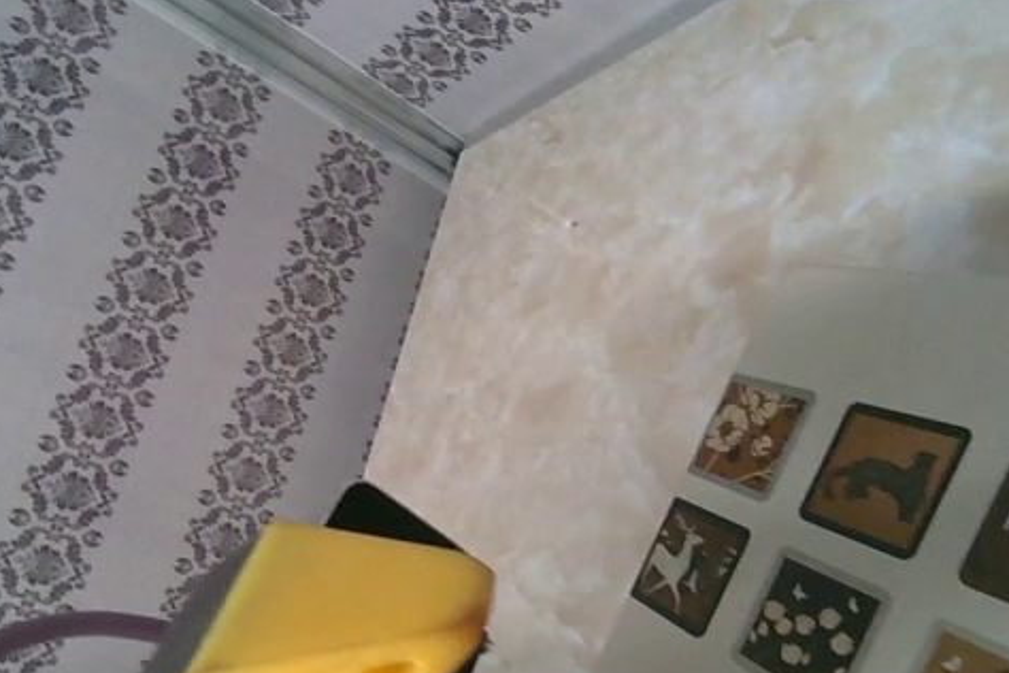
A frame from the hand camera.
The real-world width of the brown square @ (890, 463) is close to 3 centimeters.
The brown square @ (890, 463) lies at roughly 24 centimeters from the camera.
